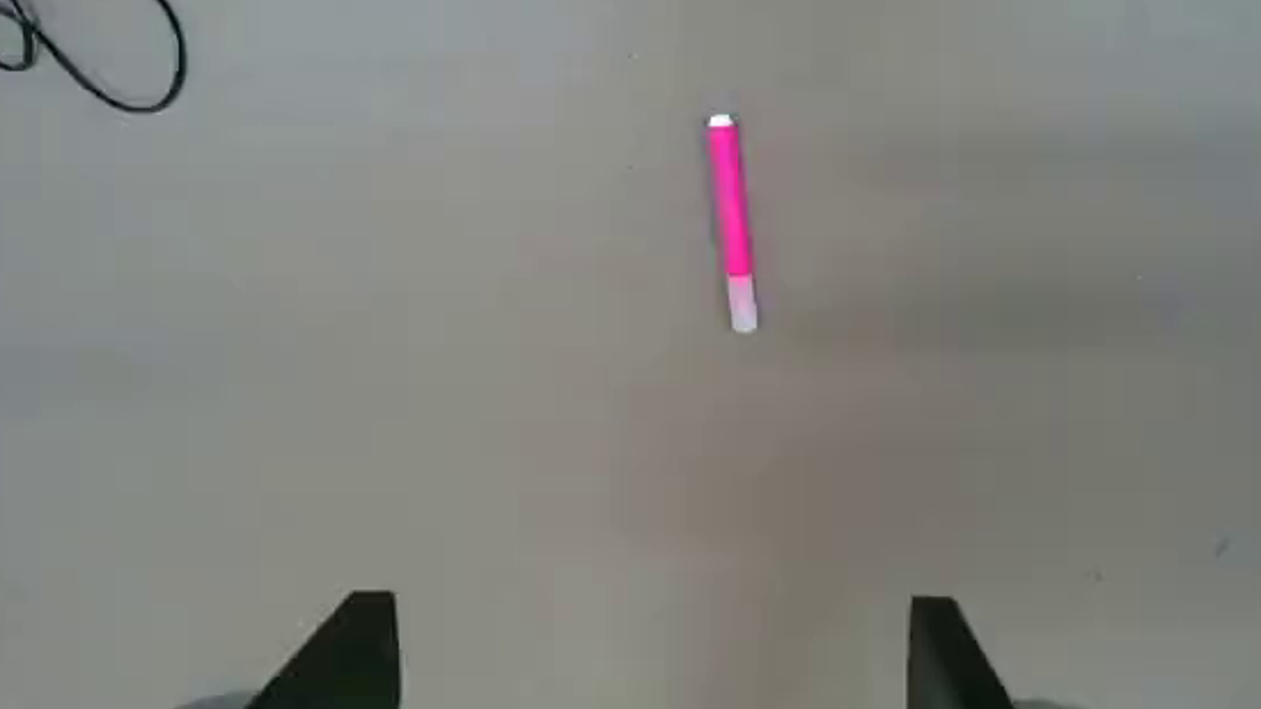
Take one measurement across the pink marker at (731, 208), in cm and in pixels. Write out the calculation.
True size ≈ 13.3 cm
Edges: (722, 114), (743, 331)
Size in pixels = √((743 - 722)² + (331 - 114)²) = 218 px
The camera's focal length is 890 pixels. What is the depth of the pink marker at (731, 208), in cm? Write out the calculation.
Distance = focal length × true size / size in pixels = 890 × 13.3 / 218 = 54.3 cm
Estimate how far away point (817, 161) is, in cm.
53.7
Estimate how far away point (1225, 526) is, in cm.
60.3
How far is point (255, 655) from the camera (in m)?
0.632
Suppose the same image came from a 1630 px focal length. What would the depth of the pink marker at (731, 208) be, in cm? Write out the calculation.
Distance = focal length × true size / size in pixels = 1630 × 13.3 / 218 = 99.4 cm
